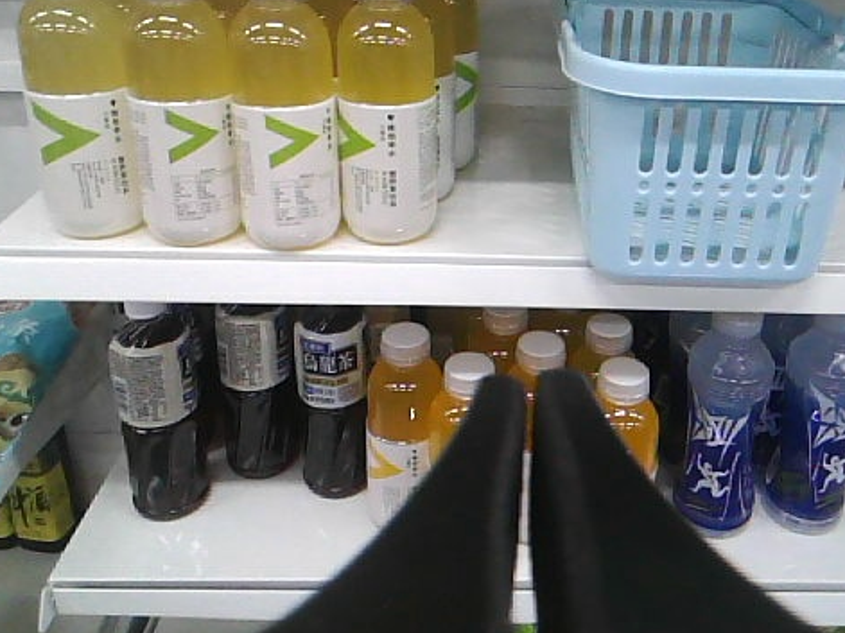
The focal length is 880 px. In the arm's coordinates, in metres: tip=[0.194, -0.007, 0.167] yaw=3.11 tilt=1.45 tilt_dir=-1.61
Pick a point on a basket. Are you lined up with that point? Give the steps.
Basket: at (716, 178)
Where the gripper would land, going straight down: (515, 575)
Offset right in the image ≈ 0.129 m
Offset up in the image ≈ 0.383 m
Image right, in the arm's axes = (cos(yaw), sin(yaw)) = (cos(3.11), sin(3.11)) = (-1.000, 0.032)
Image up, in the arm's axes = (-sin(yaw), cos(yaw)) = (-0.032, -1.000)
Move = offset right × image right + offset up × image up = 0.129 × (-1.000, 0.032) + 0.383 × (-0.032, -1.000) = (-0.141, -0.379) m
Target = tip + move = (0.194, -0.007) + (-0.141, -0.379) = (0.053, -0.386) m
Length of the move = √((-0.141)² + (-0.379)²) = 0.404 m
Lined up (within 0.02 m)? 0.404 ≥ 0.02, so no
